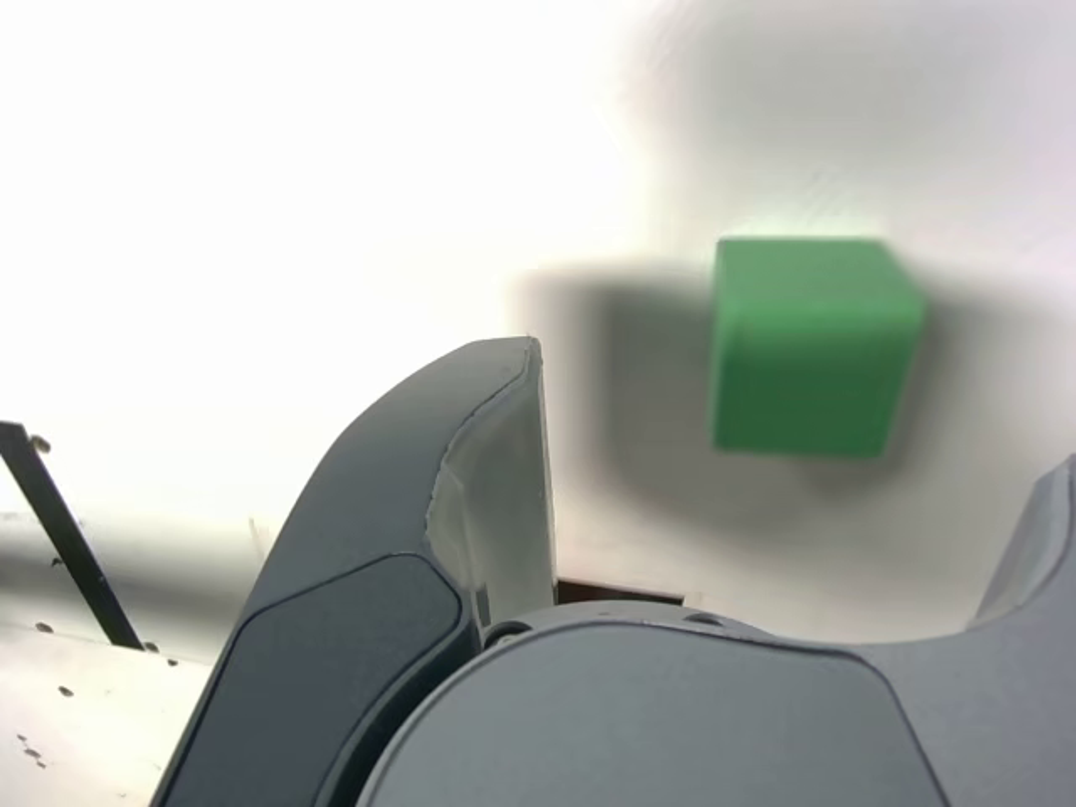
From the lens, the green cube is about 135 millimeters away.
The physical width of the green cube comes out to 40 millimeters.
The thin black strip lies at roughly 321 millimeters from the camera.
